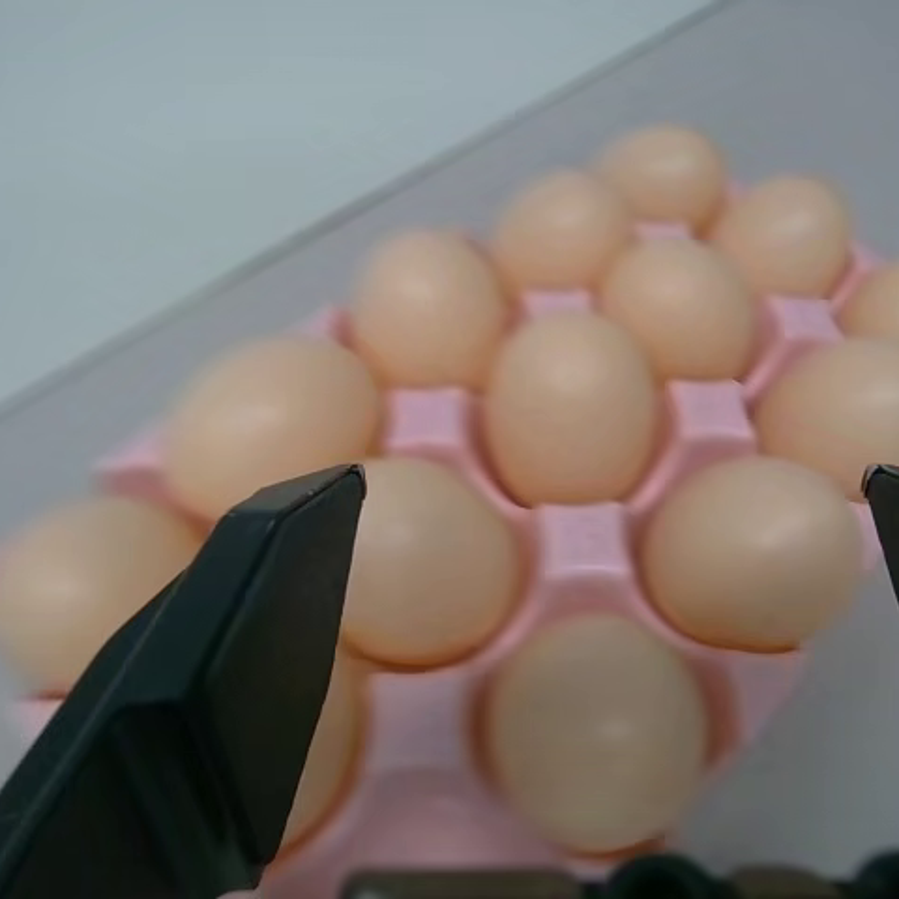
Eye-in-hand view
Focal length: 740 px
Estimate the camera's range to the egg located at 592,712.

about 4.6 in

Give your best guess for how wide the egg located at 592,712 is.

about 1.5 in

